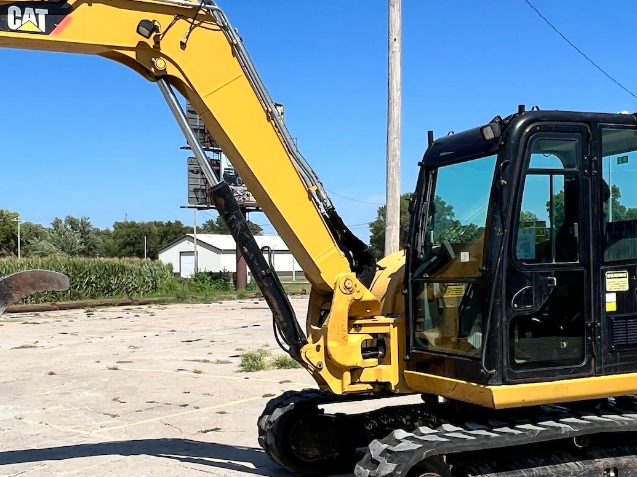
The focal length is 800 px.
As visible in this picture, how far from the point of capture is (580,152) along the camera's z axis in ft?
18.9

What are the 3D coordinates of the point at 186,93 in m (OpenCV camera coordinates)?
(-1.02, -1.11, 6.22)

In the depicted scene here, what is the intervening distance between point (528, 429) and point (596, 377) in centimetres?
68

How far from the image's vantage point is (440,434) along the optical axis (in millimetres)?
5336

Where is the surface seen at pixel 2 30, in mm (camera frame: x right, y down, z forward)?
(-2146, -1411, 5454)

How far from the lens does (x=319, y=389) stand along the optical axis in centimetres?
694

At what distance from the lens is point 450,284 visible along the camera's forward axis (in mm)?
5878

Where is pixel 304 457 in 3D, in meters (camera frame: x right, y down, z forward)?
(-0.12, 1.90, 6.81)

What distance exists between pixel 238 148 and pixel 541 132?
2.24 meters

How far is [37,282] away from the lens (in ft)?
16.6

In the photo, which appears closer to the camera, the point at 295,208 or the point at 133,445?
the point at 295,208

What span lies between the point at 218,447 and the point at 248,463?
81cm

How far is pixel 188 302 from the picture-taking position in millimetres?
35056

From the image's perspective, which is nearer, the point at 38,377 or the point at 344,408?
the point at 344,408

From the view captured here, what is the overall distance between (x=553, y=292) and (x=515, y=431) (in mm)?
993

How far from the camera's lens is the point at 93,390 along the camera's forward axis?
11.5m

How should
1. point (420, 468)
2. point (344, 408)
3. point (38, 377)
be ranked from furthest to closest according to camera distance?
point (38, 377) > point (344, 408) > point (420, 468)

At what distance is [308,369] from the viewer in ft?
21.3

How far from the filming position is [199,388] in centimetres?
1167

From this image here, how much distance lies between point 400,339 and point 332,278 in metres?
0.74

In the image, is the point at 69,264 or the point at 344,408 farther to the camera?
the point at 69,264

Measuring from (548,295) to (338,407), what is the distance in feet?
15.4

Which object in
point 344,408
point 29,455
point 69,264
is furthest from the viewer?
point 69,264
